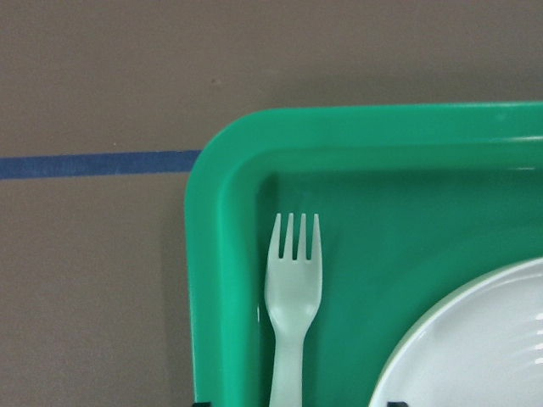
The straight-line distance between the point at (335, 72) and the fork at pixel (291, 305) is 11.4 cm.
The Euclidean distance from the point at (103, 61) to the point at (293, 33) measures 9.3 cm.
Between the point at (405, 145) and the point at (293, 33), the one that comes first in depth is the point at (405, 145).
The distance of the point at (356, 206) from the point at (271, 86) is about 7.1 cm.
By my estimate, the point at (103, 61) is 19.1 cm from the camera.
The range from the camera to the fork at pixel (291, 305) is 18.7 cm.
